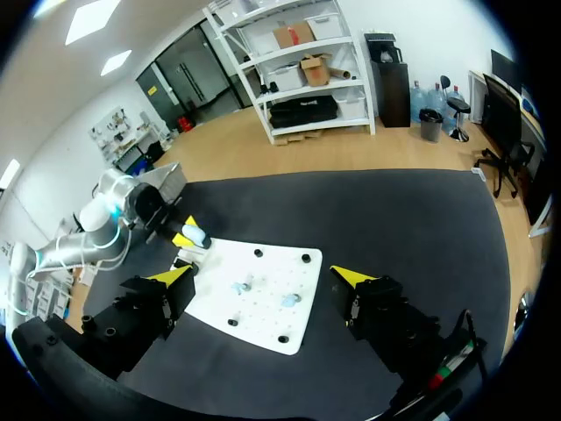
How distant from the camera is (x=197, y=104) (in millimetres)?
3640

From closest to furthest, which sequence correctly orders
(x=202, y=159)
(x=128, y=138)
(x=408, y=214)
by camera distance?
(x=408, y=214) < (x=202, y=159) < (x=128, y=138)

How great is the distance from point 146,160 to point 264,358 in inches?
163.59

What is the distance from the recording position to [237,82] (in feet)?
10.194

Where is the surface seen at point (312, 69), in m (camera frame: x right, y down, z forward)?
(0.369, -1.133, 1.223)

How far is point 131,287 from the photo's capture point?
6.1cm

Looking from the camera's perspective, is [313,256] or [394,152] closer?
[313,256]

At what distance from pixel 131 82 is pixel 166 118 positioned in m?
1.569

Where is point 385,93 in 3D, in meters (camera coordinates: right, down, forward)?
(1.113, -1.064, 1.272)

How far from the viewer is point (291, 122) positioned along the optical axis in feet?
6.086

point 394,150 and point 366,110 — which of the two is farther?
point 366,110

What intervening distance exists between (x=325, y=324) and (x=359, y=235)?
0.467 feet

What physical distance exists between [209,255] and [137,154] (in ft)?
13.477

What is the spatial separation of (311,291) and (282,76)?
5.674ft

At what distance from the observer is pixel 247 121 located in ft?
9.449

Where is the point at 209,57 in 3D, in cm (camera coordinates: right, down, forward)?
(-117.7, -292.5, 267.9)

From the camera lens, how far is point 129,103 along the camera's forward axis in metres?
3.065

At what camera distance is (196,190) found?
528 millimetres

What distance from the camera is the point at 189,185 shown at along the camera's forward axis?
1.884 ft

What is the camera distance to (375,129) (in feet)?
5.253

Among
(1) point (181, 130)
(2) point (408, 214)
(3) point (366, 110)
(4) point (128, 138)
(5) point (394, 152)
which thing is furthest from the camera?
(1) point (181, 130)

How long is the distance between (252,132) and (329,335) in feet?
8.620

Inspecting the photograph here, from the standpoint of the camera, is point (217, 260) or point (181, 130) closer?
point (217, 260)
